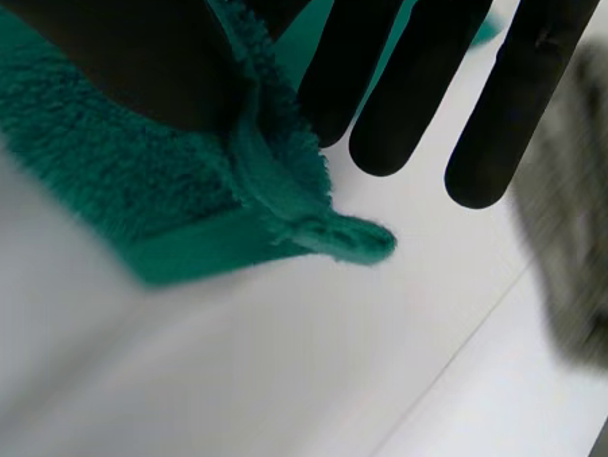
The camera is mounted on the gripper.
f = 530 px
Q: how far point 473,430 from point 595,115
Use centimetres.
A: approximately 18.1 cm
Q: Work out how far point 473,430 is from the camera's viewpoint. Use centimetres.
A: approximately 27.6 cm
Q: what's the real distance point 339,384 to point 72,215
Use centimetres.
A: approximately 12.7 cm
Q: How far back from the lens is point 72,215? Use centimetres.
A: approximately 17.2 cm
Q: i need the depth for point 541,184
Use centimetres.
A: approximately 30.1 cm
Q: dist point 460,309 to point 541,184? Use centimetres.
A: approximately 9.0 cm
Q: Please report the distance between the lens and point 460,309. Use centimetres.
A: approximately 27.8 cm
